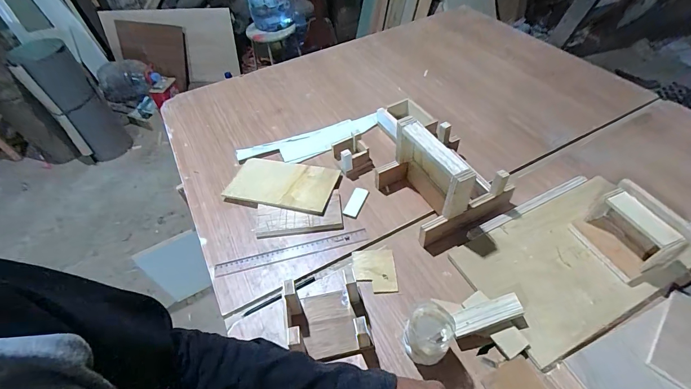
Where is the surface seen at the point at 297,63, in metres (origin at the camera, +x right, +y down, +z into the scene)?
(-0.162, -0.445, 1.155)

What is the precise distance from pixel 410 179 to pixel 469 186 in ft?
0.646

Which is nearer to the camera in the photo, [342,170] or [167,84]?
[342,170]

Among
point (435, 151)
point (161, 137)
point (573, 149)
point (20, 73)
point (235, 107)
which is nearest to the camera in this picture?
point (435, 151)

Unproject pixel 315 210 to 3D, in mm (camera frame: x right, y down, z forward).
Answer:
(-63, 33, 707)

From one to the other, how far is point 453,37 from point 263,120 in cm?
66.6

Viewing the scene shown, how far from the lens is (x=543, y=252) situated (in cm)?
60.8

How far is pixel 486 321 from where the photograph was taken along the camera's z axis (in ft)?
1.713

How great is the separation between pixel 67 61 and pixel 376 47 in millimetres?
1843

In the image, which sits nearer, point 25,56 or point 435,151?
point 435,151

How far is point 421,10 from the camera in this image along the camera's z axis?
224.0 cm

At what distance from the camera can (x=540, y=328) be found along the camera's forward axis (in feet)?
1.702

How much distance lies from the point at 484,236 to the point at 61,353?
62.6cm

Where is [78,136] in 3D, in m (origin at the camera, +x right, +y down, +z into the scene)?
(-1.558, -0.341, 1.984)

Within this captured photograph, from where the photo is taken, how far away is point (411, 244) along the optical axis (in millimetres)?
666

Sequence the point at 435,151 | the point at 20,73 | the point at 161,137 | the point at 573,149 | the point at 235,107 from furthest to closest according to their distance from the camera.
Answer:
the point at 161,137, the point at 20,73, the point at 235,107, the point at 573,149, the point at 435,151

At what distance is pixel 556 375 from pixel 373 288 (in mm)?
292

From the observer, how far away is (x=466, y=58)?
1.028m

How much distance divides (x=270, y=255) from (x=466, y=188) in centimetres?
38.6

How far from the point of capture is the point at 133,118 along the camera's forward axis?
2.320m

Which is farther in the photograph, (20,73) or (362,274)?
(20,73)

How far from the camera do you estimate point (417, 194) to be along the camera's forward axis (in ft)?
2.456

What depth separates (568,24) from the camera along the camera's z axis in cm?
221.8
